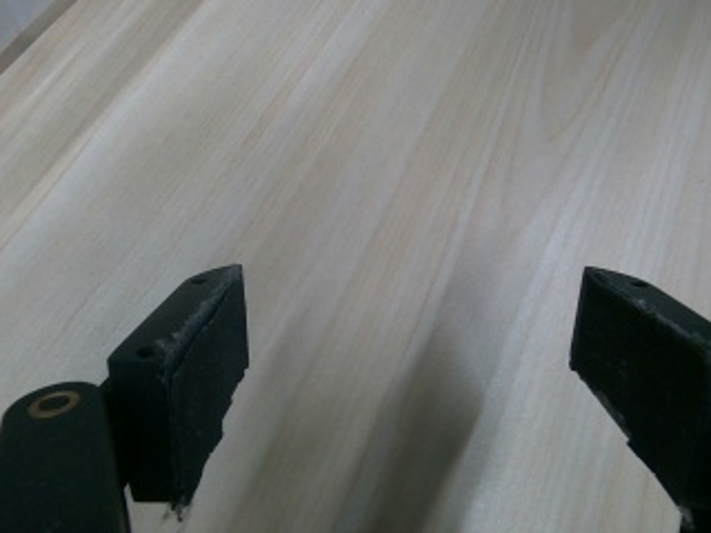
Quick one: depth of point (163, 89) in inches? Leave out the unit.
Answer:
5.6
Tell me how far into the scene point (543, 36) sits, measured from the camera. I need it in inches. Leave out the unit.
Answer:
6.6
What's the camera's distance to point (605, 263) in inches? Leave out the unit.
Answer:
5.7
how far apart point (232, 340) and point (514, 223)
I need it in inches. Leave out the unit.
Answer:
3.7
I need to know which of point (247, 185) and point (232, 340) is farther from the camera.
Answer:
point (247, 185)
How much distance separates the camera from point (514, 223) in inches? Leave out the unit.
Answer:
5.7
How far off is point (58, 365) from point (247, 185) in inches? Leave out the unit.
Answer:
2.6
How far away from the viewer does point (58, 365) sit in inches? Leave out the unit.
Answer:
4.6
